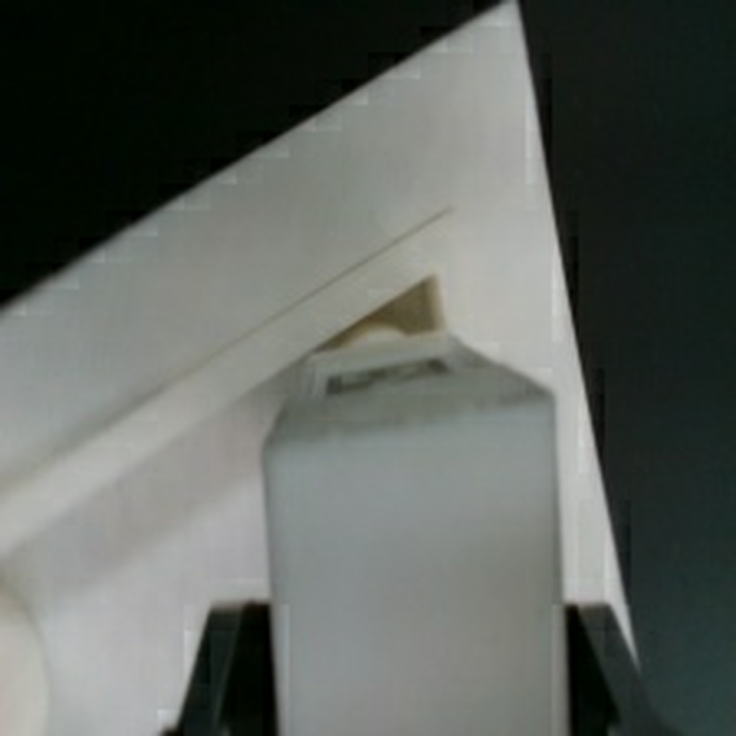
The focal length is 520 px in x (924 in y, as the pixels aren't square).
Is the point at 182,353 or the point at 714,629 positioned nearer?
the point at 182,353

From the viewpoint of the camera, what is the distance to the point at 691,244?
0.468ft

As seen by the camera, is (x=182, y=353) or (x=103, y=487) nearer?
(x=182, y=353)

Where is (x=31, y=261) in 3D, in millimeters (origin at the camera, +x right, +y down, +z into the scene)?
(-91, -15, 138)

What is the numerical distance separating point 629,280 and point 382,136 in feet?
0.248

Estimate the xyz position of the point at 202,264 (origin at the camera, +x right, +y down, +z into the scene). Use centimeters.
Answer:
(-3.7, -1.2, 11.4)

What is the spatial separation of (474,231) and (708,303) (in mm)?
76

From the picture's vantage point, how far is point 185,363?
11.5 cm

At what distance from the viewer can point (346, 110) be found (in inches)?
4.43

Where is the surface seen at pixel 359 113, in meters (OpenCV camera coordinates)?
(-0.003, -0.030, 0.113)

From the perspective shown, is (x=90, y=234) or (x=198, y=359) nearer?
(x=198, y=359)

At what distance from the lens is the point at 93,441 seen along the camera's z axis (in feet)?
0.379

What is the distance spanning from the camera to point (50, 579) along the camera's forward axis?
14.1 centimetres

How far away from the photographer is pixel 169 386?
0.115 meters

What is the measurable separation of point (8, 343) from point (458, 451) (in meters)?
0.106

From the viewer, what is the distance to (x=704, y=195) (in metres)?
0.142

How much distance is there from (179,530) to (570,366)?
4.09 inches

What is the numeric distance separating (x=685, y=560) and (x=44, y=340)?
168 mm

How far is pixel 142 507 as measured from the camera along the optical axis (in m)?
0.141

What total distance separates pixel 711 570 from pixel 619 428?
3.7 cm

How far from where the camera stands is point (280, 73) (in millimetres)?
137
